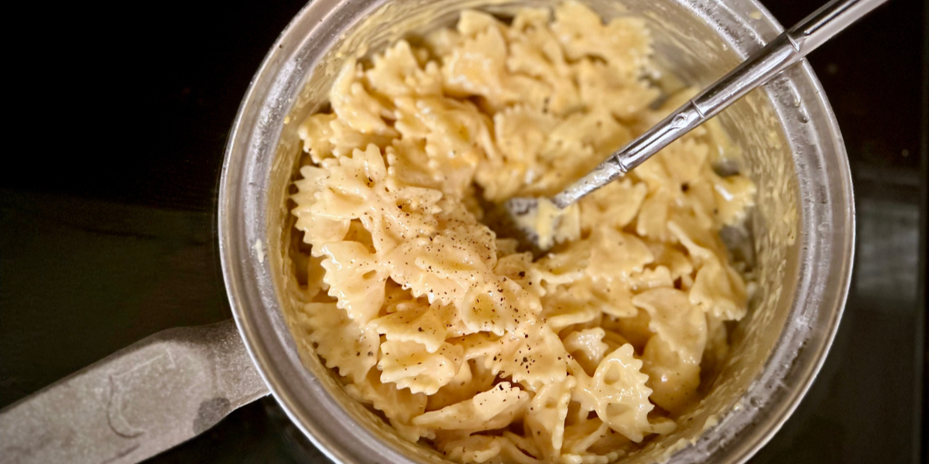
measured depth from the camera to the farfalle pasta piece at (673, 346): 22.8 cm
